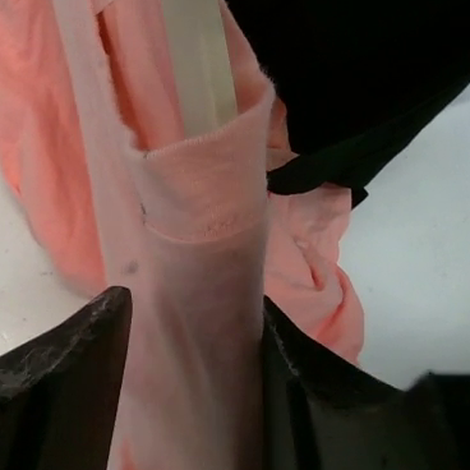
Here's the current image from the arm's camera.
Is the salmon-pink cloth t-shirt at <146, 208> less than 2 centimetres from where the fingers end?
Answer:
No.
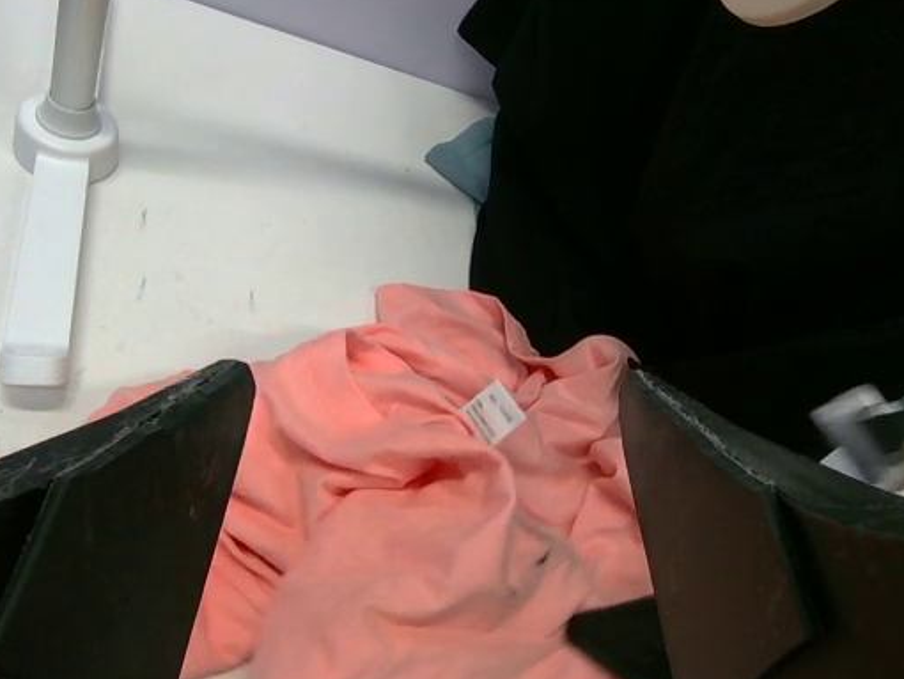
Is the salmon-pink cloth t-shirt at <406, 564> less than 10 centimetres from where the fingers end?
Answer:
No.
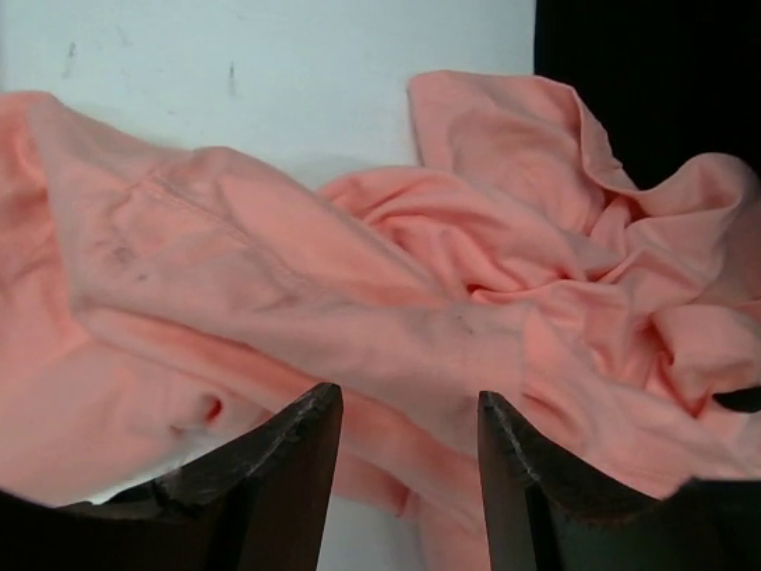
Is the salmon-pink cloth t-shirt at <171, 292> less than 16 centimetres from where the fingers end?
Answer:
Yes.
